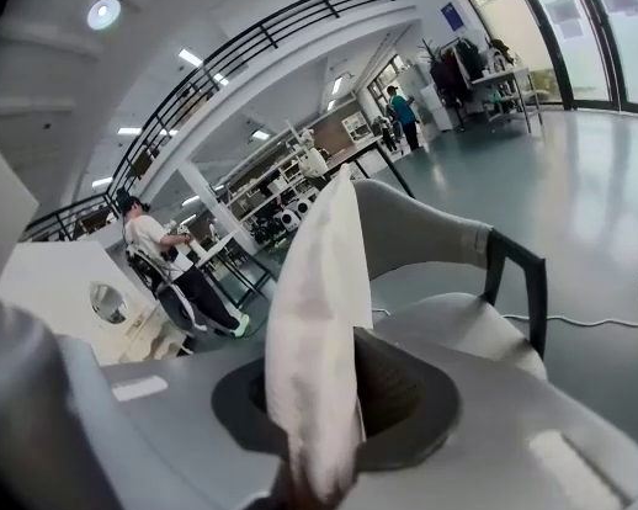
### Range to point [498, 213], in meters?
Roughly 0.886 m.

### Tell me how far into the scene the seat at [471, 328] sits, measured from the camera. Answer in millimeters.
I'd estimate 306 mm.

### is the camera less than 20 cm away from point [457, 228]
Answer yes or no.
no

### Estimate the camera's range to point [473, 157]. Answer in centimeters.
Somewhere near 156.1 cm.

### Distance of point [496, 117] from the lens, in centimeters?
157.4 cm, roughly.

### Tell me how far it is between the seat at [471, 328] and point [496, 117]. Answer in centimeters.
Just about 341.5 cm.

